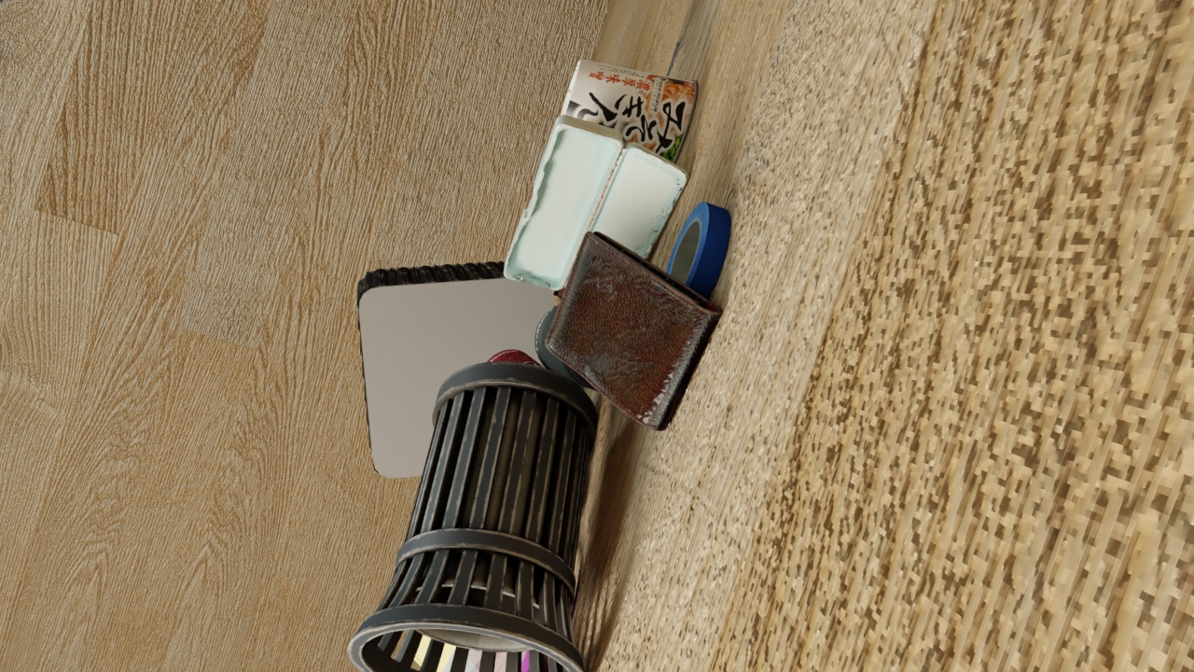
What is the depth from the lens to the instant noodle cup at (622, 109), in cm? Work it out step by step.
Opposite edges: (569, 83), (689, 124)
True size across the line of sight ≈ 13.4 cm
Size in pixels = √((689 − 569)² + (124 − 83)²) = 127 px
Focal length ≈ 860 px
Distance from the camera = focal length × true size ÷ size in pixels = 860 × 13.4 ÷ 127 = 90.7 cm
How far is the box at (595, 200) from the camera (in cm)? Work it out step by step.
Opposite edges: (610, 128), (552, 291)
True size across the line of sight ≈ 17.0 cm
Size in pixels = √((610 − 552)² + (291 − 128)²) = 173 px
Distance from the camera = focal length × true size ÷ size in pixels = 860 × 17.0 ÷ 173 = 84.5 cm
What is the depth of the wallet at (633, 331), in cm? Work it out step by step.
Opposite edges: (561, 295), (695, 369)
True size across the line of sight ≈ 10.7 cm
Size in pixels = √((695 − 561)² + (369 − 295)²) = 153 px
Distance from the camera = focal length × true size ÷ size in pixels = 860 × 10.7 ÷ 153 = 60.1 cm
